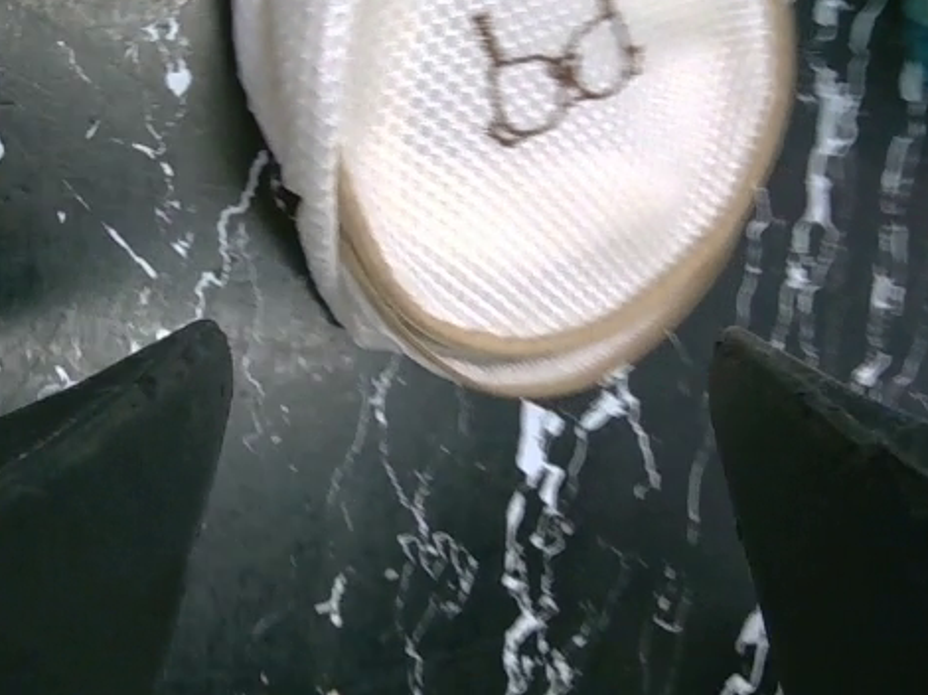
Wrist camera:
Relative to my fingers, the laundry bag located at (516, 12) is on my right.
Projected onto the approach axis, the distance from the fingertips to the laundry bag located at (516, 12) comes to 4.4in.
